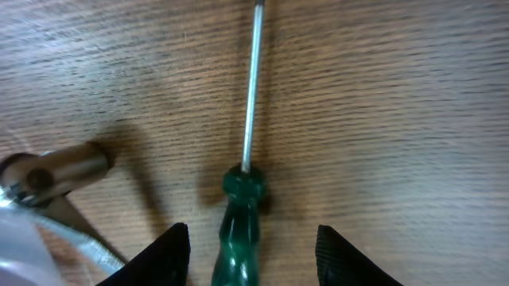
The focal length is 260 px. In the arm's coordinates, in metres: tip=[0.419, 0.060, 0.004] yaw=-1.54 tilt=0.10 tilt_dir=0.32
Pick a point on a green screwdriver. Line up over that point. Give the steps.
Green screwdriver: pixel (235, 270)
Where the gripper would land: (251, 236)
Offset right in the image ~ -0.006 m
Offset up in the image ~ -0.013 m
Image right, in the arm's axes = (cos(yaw), sin(yaw)) = (cos(-1.54), sin(-1.54)) = (0.031, -1.000)
Image up, in the arm's axes = (-sin(yaw), cos(yaw)) = (1.000, 0.031)
Move = offset right * image right + offset up * image up = -0.006 * (0.031, -1.000) + (-0.013) * (1.000, 0.031) = (-0.013, 0.006) m
New position = tip + move = (0.419, 0.060) + (-0.013, 0.006) = (0.406, 0.066) m
Length of the move = sqrt((-0.013)**2 + 0.006**2) = 0.014 m
Already lined up (within 0.02 m)? 0.014 < 0.02, so yes
